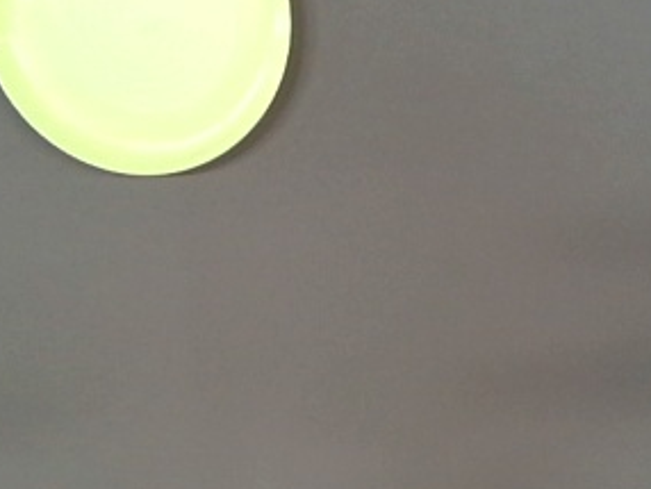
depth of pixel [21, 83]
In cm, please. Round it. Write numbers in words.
Fifty-six centimetres
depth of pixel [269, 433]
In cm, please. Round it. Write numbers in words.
Sixty-three centimetres
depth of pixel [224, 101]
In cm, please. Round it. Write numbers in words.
Fifty-seven centimetres
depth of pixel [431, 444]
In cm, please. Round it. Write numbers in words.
Sixty-three centimetres
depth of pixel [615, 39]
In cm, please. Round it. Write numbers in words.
Fifty-five centimetres
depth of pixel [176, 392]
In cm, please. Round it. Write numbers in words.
Sixty-two centimetres
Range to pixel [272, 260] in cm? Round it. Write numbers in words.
Sixty centimetres
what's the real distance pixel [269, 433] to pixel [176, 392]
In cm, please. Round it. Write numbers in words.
Seven centimetres
